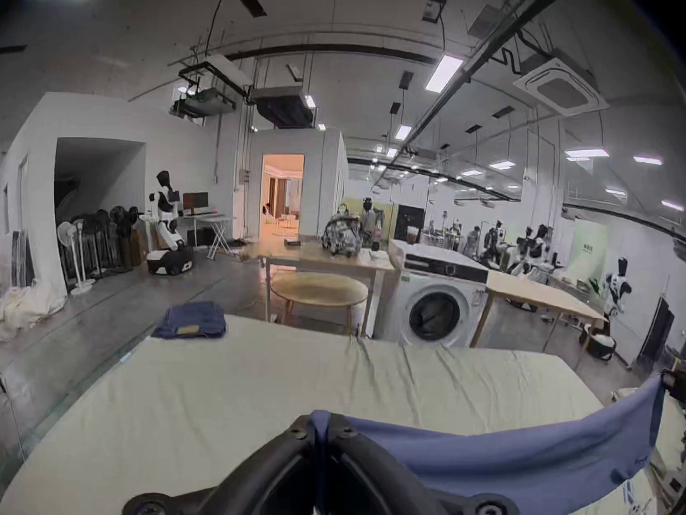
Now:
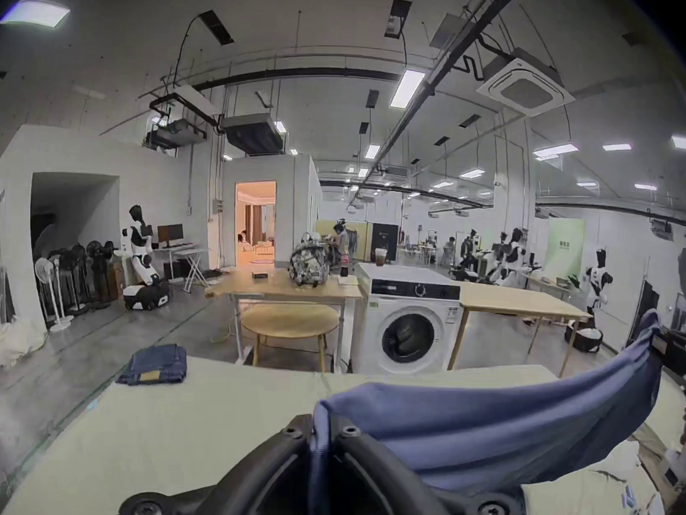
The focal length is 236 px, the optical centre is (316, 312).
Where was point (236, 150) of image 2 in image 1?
[265, 122]
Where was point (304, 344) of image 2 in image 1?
[330, 314]
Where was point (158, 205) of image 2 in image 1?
[184, 173]
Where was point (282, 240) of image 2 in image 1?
[308, 214]
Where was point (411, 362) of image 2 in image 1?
[435, 341]
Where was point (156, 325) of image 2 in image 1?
[179, 290]
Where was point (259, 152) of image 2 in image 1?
[288, 125]
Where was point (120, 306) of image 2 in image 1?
[143, 270]
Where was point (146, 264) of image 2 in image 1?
[172, 230]
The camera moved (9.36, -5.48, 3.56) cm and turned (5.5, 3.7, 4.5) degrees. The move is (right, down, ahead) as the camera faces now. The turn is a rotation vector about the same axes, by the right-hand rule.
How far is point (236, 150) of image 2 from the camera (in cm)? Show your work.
Same point in image 1: (265, 122)
Lens distortion: too large to triangulate
Depth by eye ~ 524.9 cm
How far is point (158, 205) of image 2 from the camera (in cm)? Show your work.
Same point in image 1: (184, 173)
Lens distortion: too large to triangulate
Depth by eye ~ 416.5 cm
